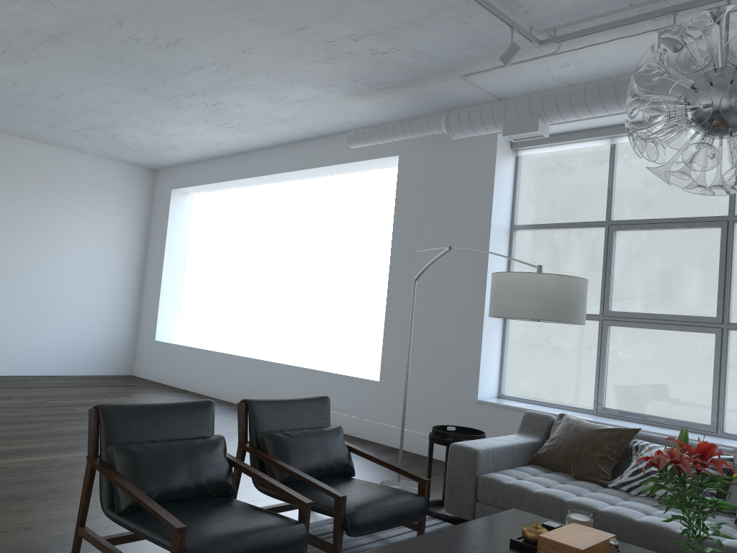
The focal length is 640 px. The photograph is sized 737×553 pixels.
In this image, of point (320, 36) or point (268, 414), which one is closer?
point (268, 414)

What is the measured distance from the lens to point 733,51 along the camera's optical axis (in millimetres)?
1706

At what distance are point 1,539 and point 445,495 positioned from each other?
7.51 feet

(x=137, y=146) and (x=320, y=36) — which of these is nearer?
(x=320, y=36)

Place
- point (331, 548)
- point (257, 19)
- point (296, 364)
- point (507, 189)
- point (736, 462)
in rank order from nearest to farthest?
point (331, 548), point (736, 462), point (257, 19), point (507, 189), point (296, 364)

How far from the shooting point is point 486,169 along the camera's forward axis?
571cm

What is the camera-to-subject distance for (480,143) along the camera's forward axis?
5786mm

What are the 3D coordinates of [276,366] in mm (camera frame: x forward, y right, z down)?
(7473, -1083, 1058)

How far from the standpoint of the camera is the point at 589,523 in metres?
2.48

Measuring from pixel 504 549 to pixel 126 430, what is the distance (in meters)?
1.80

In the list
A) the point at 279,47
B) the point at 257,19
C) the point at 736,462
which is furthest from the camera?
the point at 279,47

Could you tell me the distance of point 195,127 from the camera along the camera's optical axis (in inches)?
291

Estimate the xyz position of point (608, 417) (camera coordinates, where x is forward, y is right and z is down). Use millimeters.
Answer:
(5042, 1896, 1111)

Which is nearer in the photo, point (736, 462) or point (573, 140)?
point (736, 462)

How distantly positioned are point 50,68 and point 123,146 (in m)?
2.85

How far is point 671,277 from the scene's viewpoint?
56.7ft

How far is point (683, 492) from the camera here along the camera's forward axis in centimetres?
178

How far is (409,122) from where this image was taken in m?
5.51

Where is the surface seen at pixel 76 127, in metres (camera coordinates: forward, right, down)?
(7.86, -3.59, -1.84)

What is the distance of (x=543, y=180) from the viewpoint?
56.6 feet

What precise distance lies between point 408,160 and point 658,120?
459 cm

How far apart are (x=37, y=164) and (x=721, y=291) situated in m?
8.46

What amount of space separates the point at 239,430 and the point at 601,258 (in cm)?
1558
